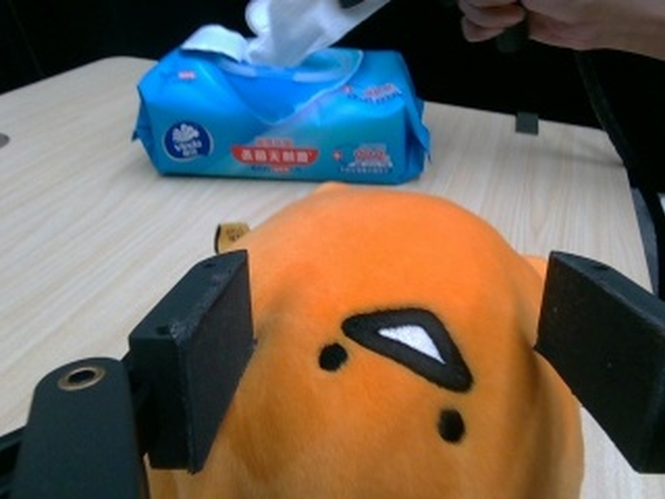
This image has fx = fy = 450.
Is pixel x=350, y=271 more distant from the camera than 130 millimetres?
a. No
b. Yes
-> a
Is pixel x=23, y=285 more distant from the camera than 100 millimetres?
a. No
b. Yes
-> b
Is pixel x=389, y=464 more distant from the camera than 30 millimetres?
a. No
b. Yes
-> b
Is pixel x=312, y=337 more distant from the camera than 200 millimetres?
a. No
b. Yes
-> a
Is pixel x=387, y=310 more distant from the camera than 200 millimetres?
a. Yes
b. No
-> b
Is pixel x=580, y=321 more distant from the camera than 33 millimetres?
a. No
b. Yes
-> b
